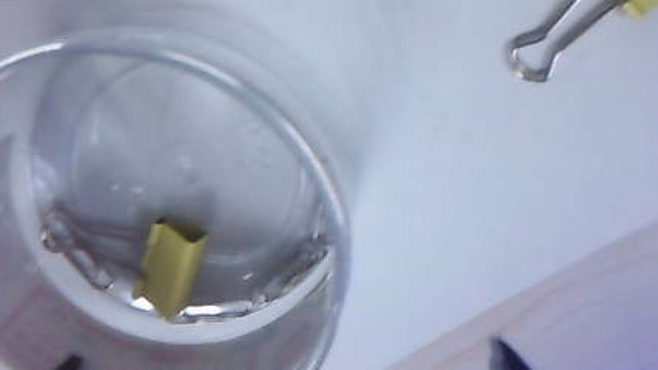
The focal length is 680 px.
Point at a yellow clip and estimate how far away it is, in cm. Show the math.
Position in the image: (173, 248)
Edges: (142, 262), (194, 277)
Apparent span = √((194 - 142)² + (277 - 262)²) = 54 px
Actual span ≈ 1.7 cm
Distance = focal length × actual span / apparent span = 680 × 1.7 / 54 = 21.4 cm
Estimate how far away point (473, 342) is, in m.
0.28
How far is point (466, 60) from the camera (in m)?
0.20
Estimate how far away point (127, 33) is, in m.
0.20
